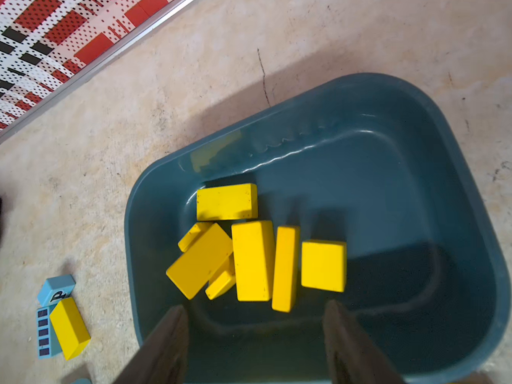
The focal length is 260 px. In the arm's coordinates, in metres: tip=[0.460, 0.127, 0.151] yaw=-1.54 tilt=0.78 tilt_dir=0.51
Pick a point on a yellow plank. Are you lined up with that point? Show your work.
Yellow plank: pixel (231, 201)
Spot straight below the gripper: (312, 283)
Offset right in the picture ≈ -0.074 m
Offset up in the picture ≈ 0.061 m
Picture right, in the arm's axes = (cos(yaw), sin(yaw)) = (cos(-1.54), sin(-1.54)) = (0.031, -1.000)
Picture up, in the arm's axes = (-sin(yaw), cos(yaw)) = (1.000, 0.031)
Move = offset right × picture right + offset up × picture up = -0.074 × (0.031, -1.000) + 0.061 × (1.000, 0.031) = (0.059, 0.076) m
New position = tip + move = (0.460, 0.127) + (0.059, 0.076) = (0.519, 0.203) m
Length of the move = √(0.059² + 0.076²) = 0.096 m
Lined up (within 0.02 m)? 0.096 ≥ 0.02, so no
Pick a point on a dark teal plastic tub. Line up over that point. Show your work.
Dark teal plastic tub: pixel (350, 157)
Spot straight below the gripper: (312, 283)
Offset right in the picture ≈ 0.031 m
Offset up in the picture ≈ 0.092 m
Picture right, in the arm's axes = (cos(yaw), sin(yaw)) = (cos(-1.54), sin(-1.54)) = (0.031, -1.000)
Picture up, in the arm's axes = (-sin(yaw), cos(yaw)) = (1.000, 0.031)
Move = offset right × picture right + offset up × picture up = 0.031 × (0.031, -1.000) + 0.092 × (1.000, 0.031) = (0.093, -0.028) m
New position = tip + move = (0.460, 0.127) + (0.093, -0.028) = (0.553, 0.099) m
Length of the move = √(0.093² + (-0.028)²) = 0.097 m
Lined up already (within 0.02 m)? 0.097 ≥ 0.02, so no
